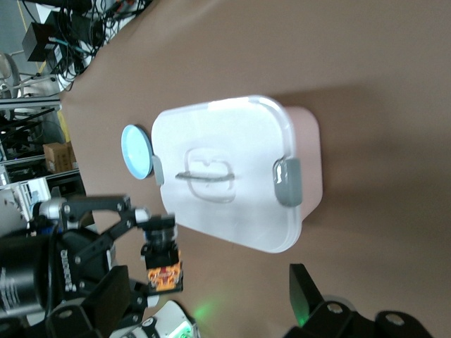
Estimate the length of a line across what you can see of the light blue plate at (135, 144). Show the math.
Actual size ≈ 18.3 cm
Edge pixels: (130, 125), (143, 178)
Size in the image = √((143 - 130)² + (178 - 125)²) = 55 px
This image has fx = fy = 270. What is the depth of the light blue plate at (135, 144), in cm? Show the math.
Distance = focal length × actual size / size in the image = 270 × 18.3 / 55 = 89.8 cm
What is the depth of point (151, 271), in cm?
28.3
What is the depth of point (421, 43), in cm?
35.4
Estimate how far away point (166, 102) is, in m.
0.759
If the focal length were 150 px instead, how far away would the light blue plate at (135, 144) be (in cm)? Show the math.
Distance = focal length × actual size / size in the image = 150 × 18.3 / 55 = 49.9 cm
